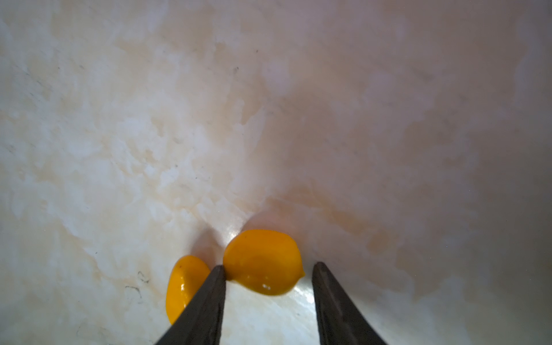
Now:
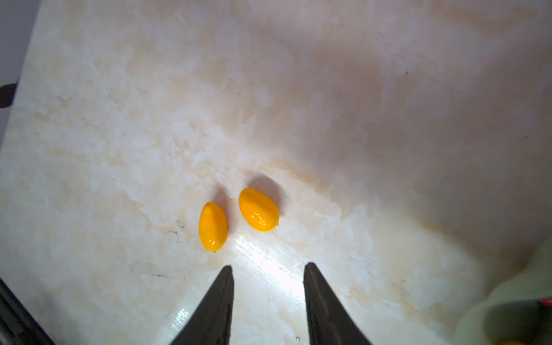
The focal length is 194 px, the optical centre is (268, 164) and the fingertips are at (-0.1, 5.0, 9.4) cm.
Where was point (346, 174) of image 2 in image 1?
[427, 222]
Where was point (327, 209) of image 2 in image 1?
[388, 279]
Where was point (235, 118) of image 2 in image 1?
[229, 114]
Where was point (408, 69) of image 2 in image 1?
out of view
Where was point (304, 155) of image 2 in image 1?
[352, 184]
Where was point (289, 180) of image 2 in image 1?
[321, 225]
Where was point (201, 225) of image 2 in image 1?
[168, 292]
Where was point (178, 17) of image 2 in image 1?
out of view
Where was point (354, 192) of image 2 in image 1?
[441, 255]
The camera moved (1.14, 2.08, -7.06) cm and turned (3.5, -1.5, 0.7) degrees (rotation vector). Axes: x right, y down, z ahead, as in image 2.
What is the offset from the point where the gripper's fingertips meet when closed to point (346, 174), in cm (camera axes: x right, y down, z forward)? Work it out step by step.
In image 1: (427, 222)
Lens distortion: small
Corrected for the turn = (427, 222) rotated by (-3.5, 1.5, -0.7) degrees = (440, 235)
Disparity in x = 440 - 346 = 94 px
Pixels from centre = 440 - 268 = 172 px
Depth = (focal length * move right - pixels from centre * move ahead) / disparity = (194 * 1.14 - 172 * (-7.06)) / 94 = (221.16 - (-1214.32)) / 94 = 1435.48 / 94 = 15.3 cm
Right of the camera = (x - centre x) * depth / focal length = (346 - 268) * 15.3 / 194 = 6.2 cm
Down from the camera = (y - centre y) * depth / focal length = (174 - 164) * 15.3 / 194 = 0.8 cm
Offset = (right, down, depth) - fingertips = (6.2, 0.8, 15.3) - (-0.1, 5.0, 9.4) = (6.3, -4.2, 5.9) cm
Between the fingers? no
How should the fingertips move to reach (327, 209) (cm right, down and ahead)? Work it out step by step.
In image 1: (388, 279)
Lens distortion: small
Corrected for the turn = (388, 279) rotated by (-3.5, 1.5, -0.7) degrees = (402, 296)
Disparity in y = 296 - 209 = 87 px
Pixels from centre = 296 - 164 = 132 px
Depth = (focal length * move down - pixels from centre * move ahead) / disparity = (194 * 2.08 - 132 * (-7.06)) / 87 = (403.52 - (-931.92)) / 87 = 1335.44 / 87 = 15.3 cm
Right of the camera ~ 4.7 cm
Down from the camera ~ 3.3 cm
Offset = (right, down, depth) - fingertips = (4.7, 3.3, 15.3) - (-0.1, 5.0, 9.4) = (4.8, -1.7, 5.9) cm
Between the fingers? no
